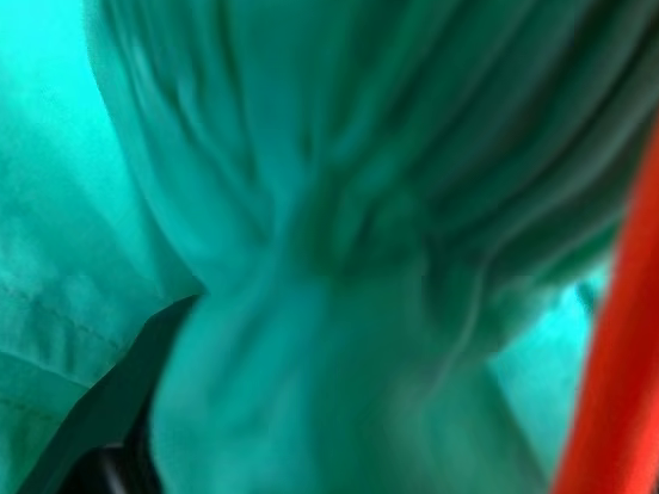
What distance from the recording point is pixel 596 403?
3.87 inches

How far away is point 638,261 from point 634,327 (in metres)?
0.015

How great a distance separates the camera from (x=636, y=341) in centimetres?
10.2

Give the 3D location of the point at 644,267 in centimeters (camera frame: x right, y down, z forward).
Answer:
(7.2, 0.5, 10.5)

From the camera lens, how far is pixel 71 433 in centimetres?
6.9

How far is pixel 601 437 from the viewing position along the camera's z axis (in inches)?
3.73

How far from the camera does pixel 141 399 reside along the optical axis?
0.067 m

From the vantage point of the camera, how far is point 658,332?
101 millimetres

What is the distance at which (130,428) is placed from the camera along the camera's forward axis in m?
0.063

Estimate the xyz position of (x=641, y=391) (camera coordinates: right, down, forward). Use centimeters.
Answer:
(6.6, 3.1, 9.8)

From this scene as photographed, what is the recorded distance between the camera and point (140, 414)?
0.213 feet

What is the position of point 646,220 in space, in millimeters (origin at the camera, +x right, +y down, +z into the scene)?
(73, -6, 107)

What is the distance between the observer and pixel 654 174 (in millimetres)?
107

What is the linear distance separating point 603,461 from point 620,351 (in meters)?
0.025
